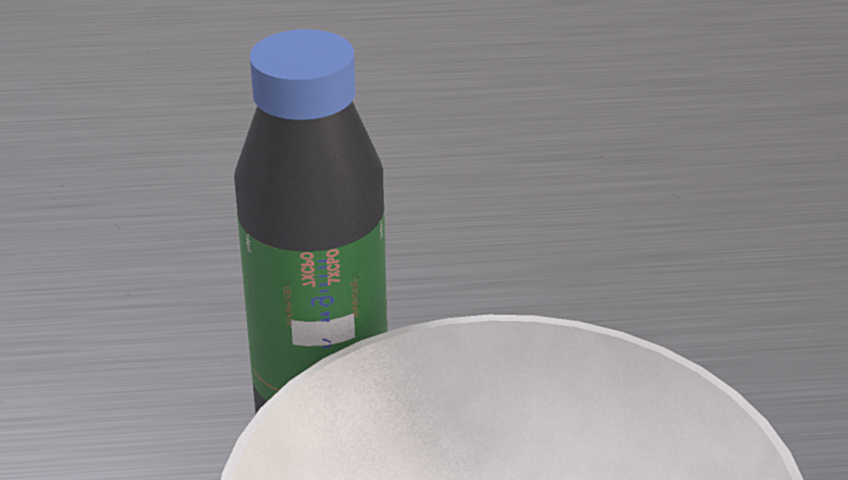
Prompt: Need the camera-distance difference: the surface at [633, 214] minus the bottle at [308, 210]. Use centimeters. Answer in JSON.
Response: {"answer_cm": 16.3}

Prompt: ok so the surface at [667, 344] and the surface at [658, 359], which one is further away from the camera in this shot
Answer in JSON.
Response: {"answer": "surface at [667, 344]"}

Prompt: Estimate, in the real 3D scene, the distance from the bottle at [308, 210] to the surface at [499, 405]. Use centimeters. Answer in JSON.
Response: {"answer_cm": 9.2}

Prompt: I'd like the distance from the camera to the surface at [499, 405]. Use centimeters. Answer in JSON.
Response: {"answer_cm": 49.5}

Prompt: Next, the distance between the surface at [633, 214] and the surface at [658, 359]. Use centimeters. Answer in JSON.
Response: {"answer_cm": 14.8}

